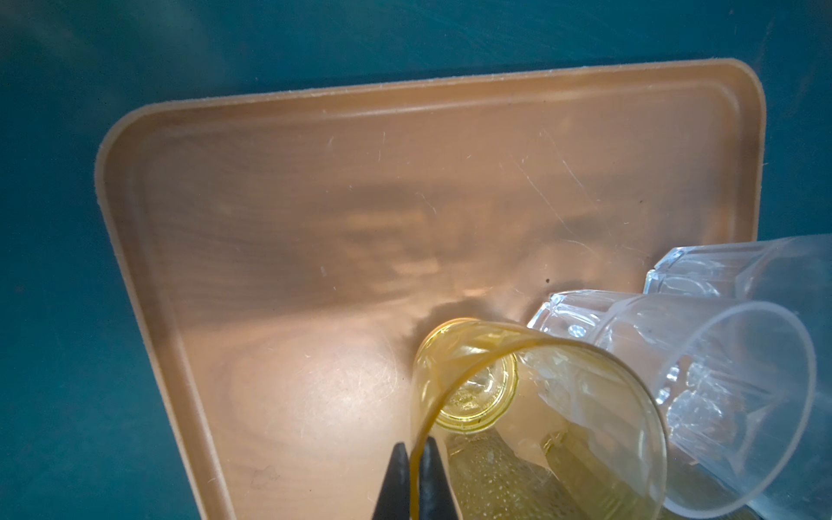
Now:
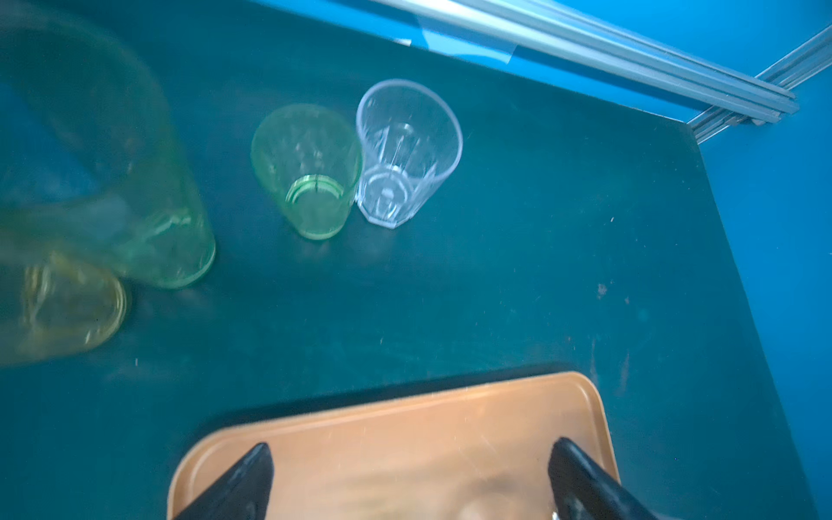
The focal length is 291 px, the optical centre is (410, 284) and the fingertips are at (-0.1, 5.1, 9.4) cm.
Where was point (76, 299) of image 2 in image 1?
out of view
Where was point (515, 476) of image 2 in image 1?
[604, 220]
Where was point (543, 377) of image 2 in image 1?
[679, 64]
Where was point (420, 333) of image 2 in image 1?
out of view
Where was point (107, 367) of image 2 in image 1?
out of view
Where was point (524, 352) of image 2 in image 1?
[652, 34]
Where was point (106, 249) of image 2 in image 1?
out of view
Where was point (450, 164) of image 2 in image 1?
out of view
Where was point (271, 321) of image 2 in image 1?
out of view
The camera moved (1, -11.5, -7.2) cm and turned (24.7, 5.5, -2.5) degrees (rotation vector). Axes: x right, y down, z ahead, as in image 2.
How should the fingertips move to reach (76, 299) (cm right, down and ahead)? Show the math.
Match in image 1: out of view, so can't triangulate
Depth by eye ≈ 19.7 cm
Right of the camera ≈ -22.6 cm
Down from the camera ≈ 0.8 cm
Offset = (right, down, depth) - fingertips = (-22.6, 0.8, 19.7) - (-0.1, 5.1, 9.4) = (-22.5, -4.3, 10.3) cm
Between the fingers? no
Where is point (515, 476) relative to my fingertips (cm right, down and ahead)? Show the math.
Match in image 1: (604, 220)
Lens distortion: small, but non-square pixels can throw off triangulation
Depth by eye ≈ 27.2 cm
Right of the camera ≈ 9.8 cm
Down from the camera ≈ 16.6 cm
Offset = (right, down, depth) - fingertips = (9.8, 16.6, 27.2) - (-0.1, 5.1, 9.4) = (9.9, 11.5, 17.8) cm
Between the fingers? no
